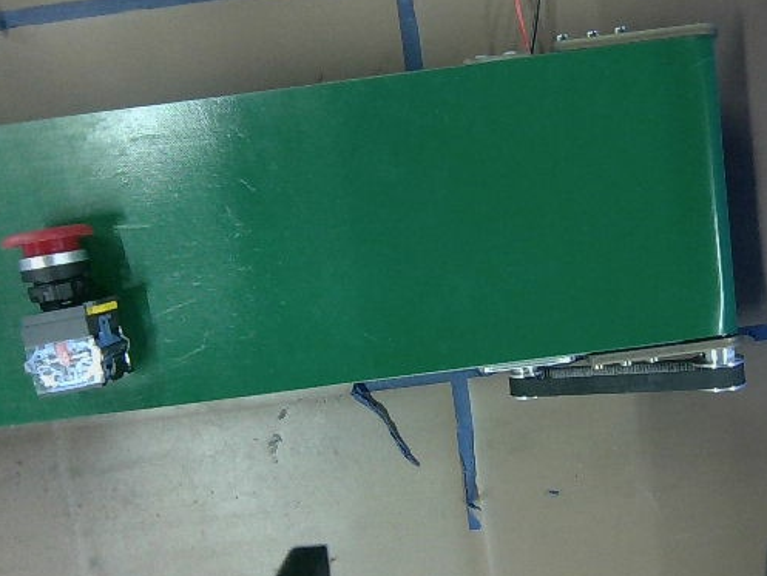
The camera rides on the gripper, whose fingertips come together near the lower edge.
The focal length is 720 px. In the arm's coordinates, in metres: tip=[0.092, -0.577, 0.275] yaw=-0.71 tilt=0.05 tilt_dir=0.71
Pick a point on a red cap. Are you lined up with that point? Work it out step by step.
Red cap: pixel (53, 240)
Going straight down, the gripper lands at: (510, 378)
Gap right in the picture ≈ -0.222 m
Gap up in the picture ≈ 0.082 m
Picture right, in the arm's axes = (cos(yaw), sin(yaw)) = (cos(-0.71), sin(-0.71)) = (0.758, -0.652)
Picture up, in the arm's axes = (-sin(yaw), cos(yaw)) = (0.652, 0.758)
Move = gap right × picture right + gap up × picture up = -0.222 × (0.758, -0.652) + 0.082 × (0.652, 0.758) = (-0.115, 0.207) m
Goal = tip + move = (0.092, -0.577) + (-0.115, 0.207) = (-0.023, -0.370) m
Distance to move = √((-0.115)² + 0.207²) = 0.237 m
Lined up (within 0.02 m)? 0.237 ≥ 0.02, so no
